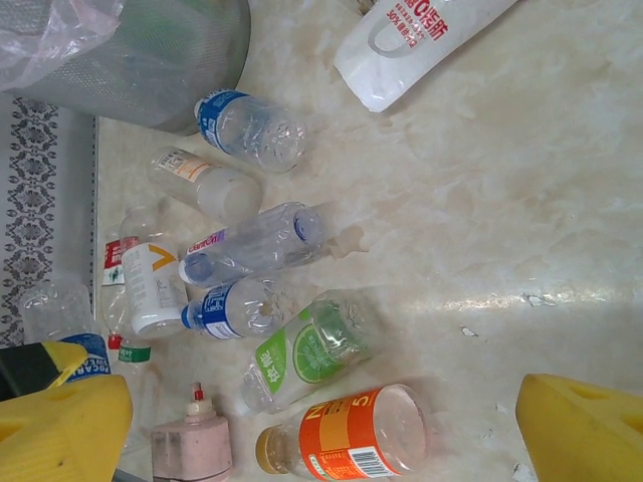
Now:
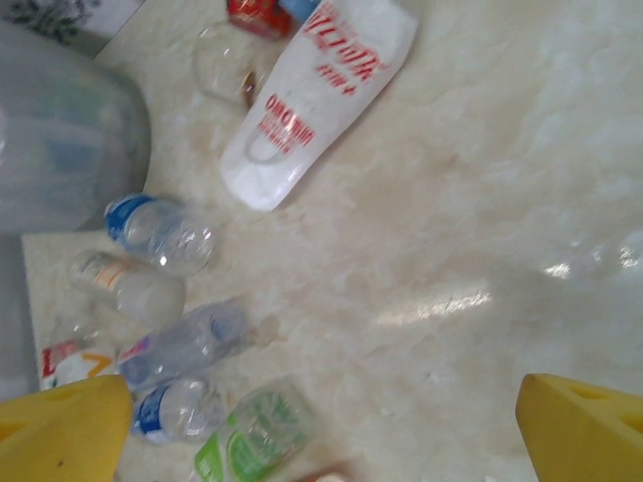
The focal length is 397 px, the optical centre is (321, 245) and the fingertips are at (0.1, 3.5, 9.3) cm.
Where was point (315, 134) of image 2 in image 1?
[449, 28]
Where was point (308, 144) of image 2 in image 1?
[439, 39]
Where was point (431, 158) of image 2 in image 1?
[577, 65]
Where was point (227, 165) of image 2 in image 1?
[347, 52]
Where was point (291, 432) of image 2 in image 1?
[363, 338]
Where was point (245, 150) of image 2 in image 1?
[370, 38]
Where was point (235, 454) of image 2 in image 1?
[303, 348]
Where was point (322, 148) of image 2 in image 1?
[451, 47]
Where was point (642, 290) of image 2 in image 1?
out of view
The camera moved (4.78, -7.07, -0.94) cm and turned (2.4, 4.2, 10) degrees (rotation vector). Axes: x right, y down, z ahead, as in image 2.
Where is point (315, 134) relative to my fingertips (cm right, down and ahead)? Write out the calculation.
Match in image 1: (449, 28)
Lens distortion: small
Corrected for the turn = (449, 28) rotated by (-2.4, -4.2, -10) degrees = (379, 37)
Disparity in y = 37 - 134 = -97 px
Pixels from centre = 37 - 245 = -208 px
Depth = (focal length × move down - pixels from centre × move ahead) / disparity = (397 × (-7.07) - (-208) × (-0.94)) / (-97) = (-2806.79 - 195.52) / (-97) = -3002.31 / (-97) = 31.0 cm
Right of the camera = (x - centre x) × depth / focal length = (315 - 321) × 31.0 / 397 = -0.5 cm
Down from the camera = (y - centre y) × depth / focal length = (134 - 245) × 31.0 / 397 = -8.7 cm
From the fingertips = (right, down, depth) - fingertips = (-0.5, -8.7, 31.0) - (0.1, 3.5, 9.3) = (-0.6, -12.2, 21.7) cm
Between the fingers? no
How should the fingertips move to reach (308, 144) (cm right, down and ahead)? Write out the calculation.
Match in image 1: (439, 39)
Lens distortion: small
Corrected for the turn = (439, 39) rotated by (-2.4, -4.2, -10) degrees = (371, 48)
Disparity in y = 48 - 144 = -96 px
Pixels from centre = 48 - 245 = -197 px
Depth = (focal length × move down - pixels from centre × move ahead) / disparity = (397 × (-7.07) - (-197) × (-0.94)) / (-96) = (-2806.79 - 185.18) / (-96) = -2991.97 / (-96) = 31.2 cm
Right of the camera = (x - centre x) × depth / focal length = (308 - 321) × 31.2 / 397 = -1.0 cm
Down from the camera = (y - centre y) × depth / focal length = (144 - 245) × 31.2 / 397 = -7.9 cm
From the fingertips = (right, down, depth) - fingertips = (-1.0, -7.9, 31.2) - (0.1, 3.5, 9.3) = (-1.1, -11.4, 21.9) cm
Between the fingers? no
